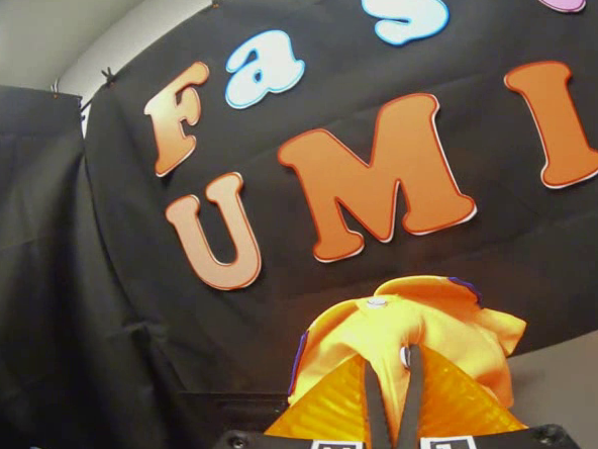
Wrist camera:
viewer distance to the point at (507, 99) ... 21.3 in
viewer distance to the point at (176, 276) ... 39.6 in
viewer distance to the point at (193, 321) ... 39.8 in
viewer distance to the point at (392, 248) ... 27.5 in
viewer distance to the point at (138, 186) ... 40.8 in
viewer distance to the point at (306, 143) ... 29.3 in
